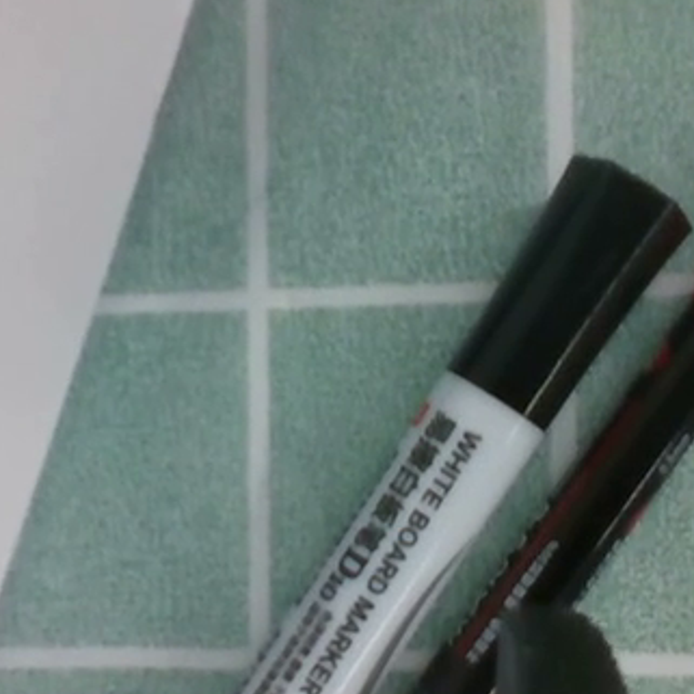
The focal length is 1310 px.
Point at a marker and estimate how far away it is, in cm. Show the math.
Pixel: (606, 232)
Opposite edges: (341, 541), (434, 600)
Size in pixels = sqrt((434 - 341)^2 + (600 - 541)^2) = 110 px
True size ≈ 1.4 cm
Depth = focal length * true size / size in pixels = 1310 * 1.4 / 110 = 16.7 cm
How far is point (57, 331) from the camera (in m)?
0.155
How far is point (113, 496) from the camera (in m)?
0.180
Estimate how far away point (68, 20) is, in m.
0.157
